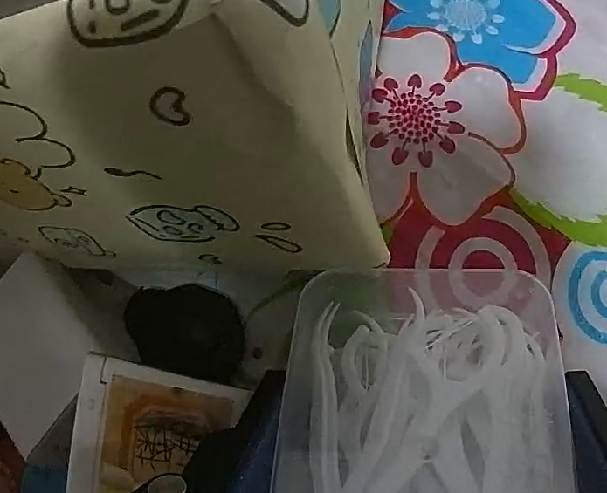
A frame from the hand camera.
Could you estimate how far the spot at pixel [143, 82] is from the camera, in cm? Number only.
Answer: 6.6
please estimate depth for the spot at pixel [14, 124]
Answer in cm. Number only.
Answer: 7.6
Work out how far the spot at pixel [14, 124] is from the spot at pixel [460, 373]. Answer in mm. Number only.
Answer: 94
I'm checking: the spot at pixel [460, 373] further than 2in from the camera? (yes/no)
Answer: Yes.
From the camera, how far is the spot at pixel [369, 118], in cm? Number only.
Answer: 16.3
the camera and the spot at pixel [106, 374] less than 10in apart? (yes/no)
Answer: Yes.
